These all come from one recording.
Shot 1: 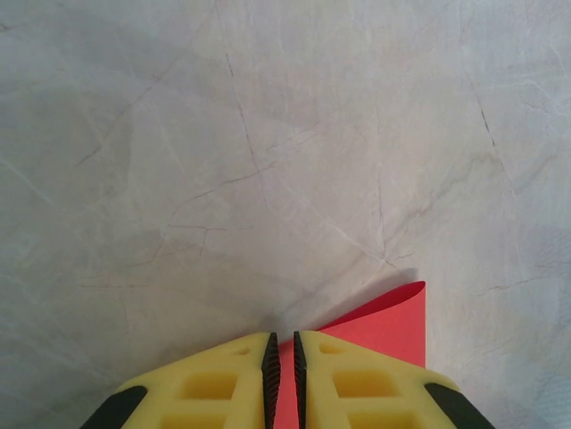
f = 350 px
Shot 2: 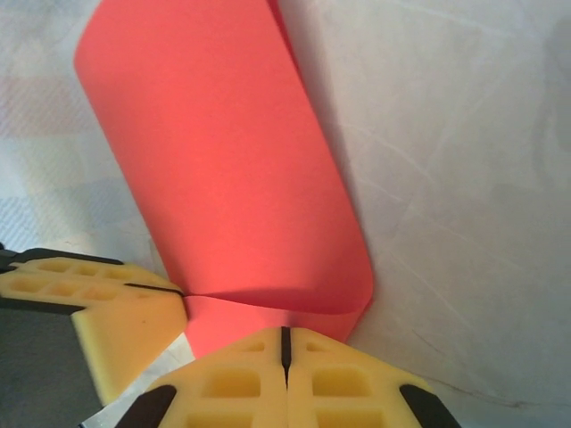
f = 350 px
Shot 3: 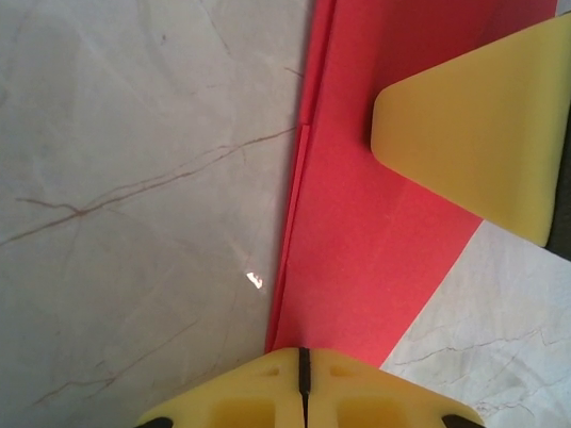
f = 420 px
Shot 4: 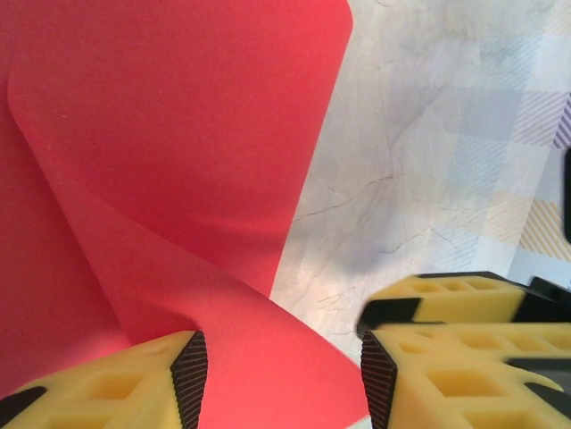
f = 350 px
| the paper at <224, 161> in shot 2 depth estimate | 10.2 centimeters. |
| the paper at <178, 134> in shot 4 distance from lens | 9.3 centimeters. |
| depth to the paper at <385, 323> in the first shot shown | 11.2 centimeters. |
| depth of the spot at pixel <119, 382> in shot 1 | 7.4 centimeters. |
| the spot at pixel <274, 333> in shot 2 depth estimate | 8.5 centimeters. |
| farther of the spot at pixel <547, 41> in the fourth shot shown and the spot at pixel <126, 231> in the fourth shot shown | The spot at pixel <547, 41> in the fourth shot shown. |
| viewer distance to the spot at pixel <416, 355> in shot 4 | 7.3 centimeters. |
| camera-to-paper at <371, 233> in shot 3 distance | 9.9 centimeters. |
